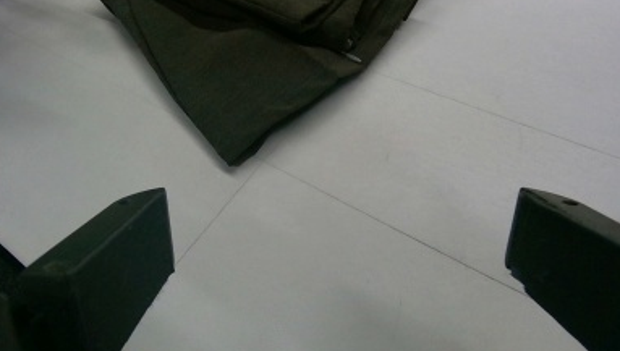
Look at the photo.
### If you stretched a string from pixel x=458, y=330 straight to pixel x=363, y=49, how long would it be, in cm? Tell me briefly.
Looks like 16.2 centimetres.

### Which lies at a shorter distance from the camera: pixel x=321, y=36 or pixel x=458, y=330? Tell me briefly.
It looks like pixel x=458, y=330 is nearer.

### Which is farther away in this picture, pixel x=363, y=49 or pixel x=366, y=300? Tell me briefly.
Pixel x=363, y=49 lies farther out.

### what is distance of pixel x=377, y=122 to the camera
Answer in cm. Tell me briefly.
It's 20.2 centimetres away.

